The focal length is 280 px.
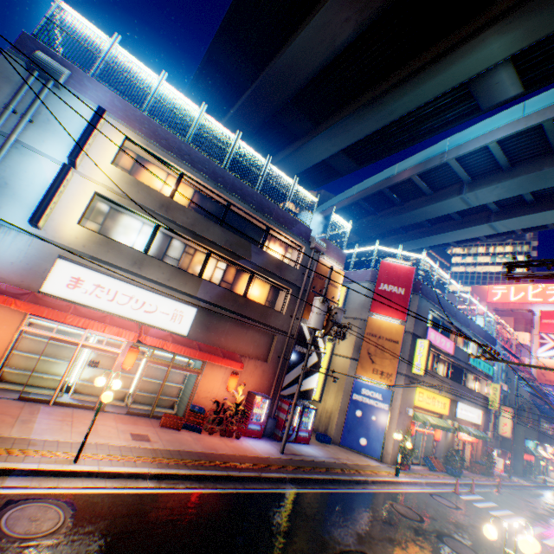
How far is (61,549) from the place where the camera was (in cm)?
514

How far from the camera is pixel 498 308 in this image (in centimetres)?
5669

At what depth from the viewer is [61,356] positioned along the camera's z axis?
12.2 metres

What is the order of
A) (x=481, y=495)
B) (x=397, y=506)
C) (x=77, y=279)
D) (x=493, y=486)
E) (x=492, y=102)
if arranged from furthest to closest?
(x=493, y=486)
(x=492, y=102)
(x=481, y=495)
(x=397, y=506)
(x=77, y=279)

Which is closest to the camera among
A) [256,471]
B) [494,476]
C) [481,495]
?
[256,471]

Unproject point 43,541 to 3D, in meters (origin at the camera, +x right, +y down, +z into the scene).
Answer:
(-4.36, 4.94, 5.18)

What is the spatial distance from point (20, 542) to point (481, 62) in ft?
89.5

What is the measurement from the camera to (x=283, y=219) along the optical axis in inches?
680

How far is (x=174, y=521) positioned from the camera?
680cm

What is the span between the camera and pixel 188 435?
1187 cm

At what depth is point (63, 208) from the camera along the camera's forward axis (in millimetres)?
10984

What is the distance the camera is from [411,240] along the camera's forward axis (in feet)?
117

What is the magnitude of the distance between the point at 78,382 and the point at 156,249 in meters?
6.75

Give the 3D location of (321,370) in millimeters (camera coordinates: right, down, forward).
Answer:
(3445, 7191, 21406)

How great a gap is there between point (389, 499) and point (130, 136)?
20184mm

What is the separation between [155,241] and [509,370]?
45386 millimetres

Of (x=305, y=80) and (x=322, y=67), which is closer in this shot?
(x=322, y=67)

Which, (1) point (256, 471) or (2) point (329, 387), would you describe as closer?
(1) point (256, 471)

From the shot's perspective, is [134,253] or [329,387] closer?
[134,253]

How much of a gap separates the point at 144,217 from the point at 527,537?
16228 millimetres

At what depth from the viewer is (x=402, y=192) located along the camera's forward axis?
99.4 ft

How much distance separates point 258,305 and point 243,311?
100 centimetres

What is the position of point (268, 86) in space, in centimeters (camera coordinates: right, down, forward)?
(-67, -1555, 2256)
